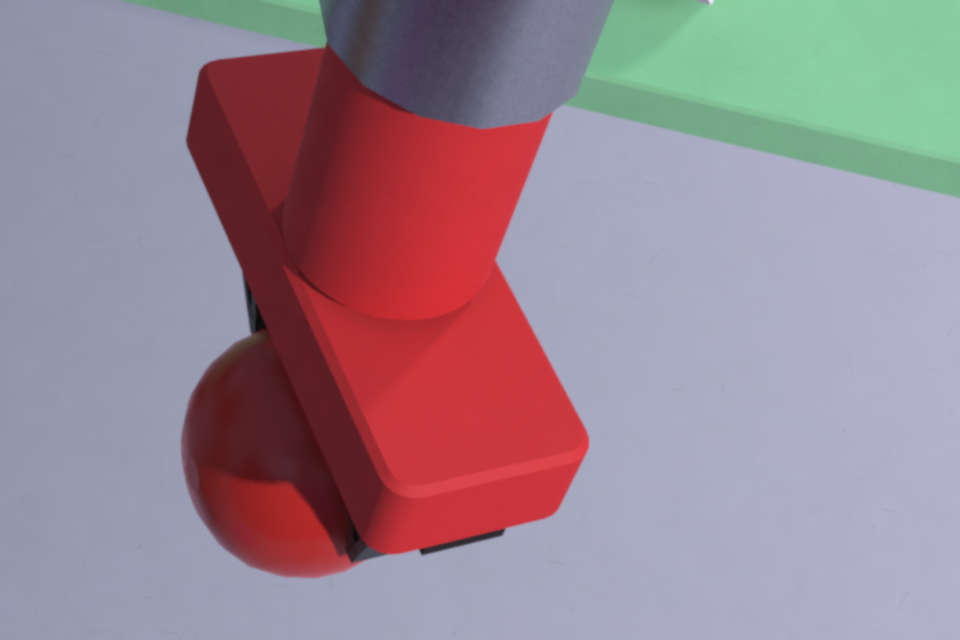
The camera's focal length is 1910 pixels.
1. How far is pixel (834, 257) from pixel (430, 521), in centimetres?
154.5cm.
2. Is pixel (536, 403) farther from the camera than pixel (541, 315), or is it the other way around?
Pixel (541, 315).
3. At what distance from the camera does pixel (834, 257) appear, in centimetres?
192.2cm.
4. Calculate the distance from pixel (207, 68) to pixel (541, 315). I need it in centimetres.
140.8cm.
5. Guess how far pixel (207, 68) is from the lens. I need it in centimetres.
47.9cm.
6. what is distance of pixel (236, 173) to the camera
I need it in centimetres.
46.4cm.
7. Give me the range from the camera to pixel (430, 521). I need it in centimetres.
42.5cm.
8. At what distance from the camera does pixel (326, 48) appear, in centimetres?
40.8cm.
